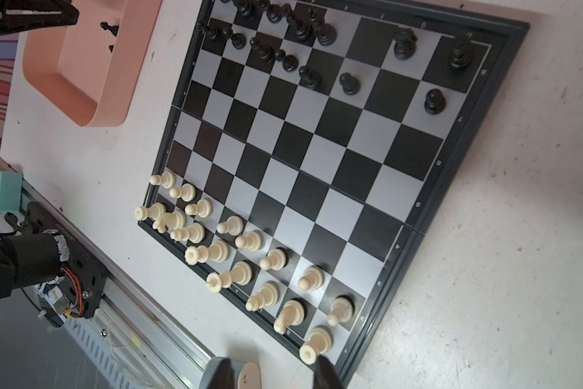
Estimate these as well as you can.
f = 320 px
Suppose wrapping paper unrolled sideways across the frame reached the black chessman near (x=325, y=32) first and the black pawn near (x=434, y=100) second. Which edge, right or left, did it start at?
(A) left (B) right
A
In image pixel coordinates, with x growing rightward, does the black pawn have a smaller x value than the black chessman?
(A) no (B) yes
A
